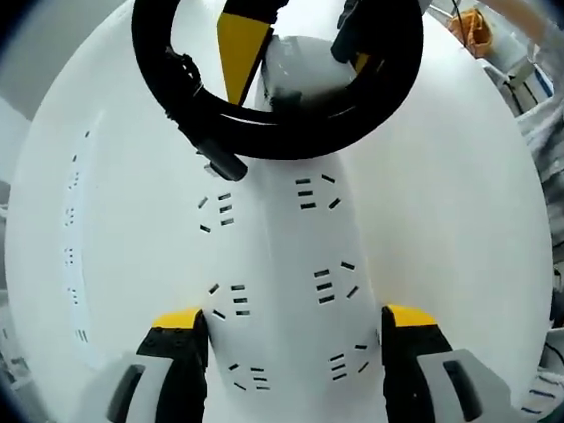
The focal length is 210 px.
- Which is further off, the white power strip near x=280, y=251 or the spot at pixel x=264, y=36?
- the white power strip near x=280, y=251
- Range to the spot at pixel x=328, y=86?
- 7.1 cm
- Compute the norm of the vector from the spot at pixel x=288, y=241 to the white power strip near x=280, y=251.
- 0.6 cm
- Depth estimate for the spot at pixel x=258, y=202, please.
- 10.1 cm
- Who's farther from the camera here, the spot at pixel x=261, y=283 or the spot at pixel x=306, y=94?
- the spot at pixel x=261, y=283
- What's the length of the vector from the spot at pixel x=328, y=86 to the spot at pixel x=306, y=94?
- 0.9 cm
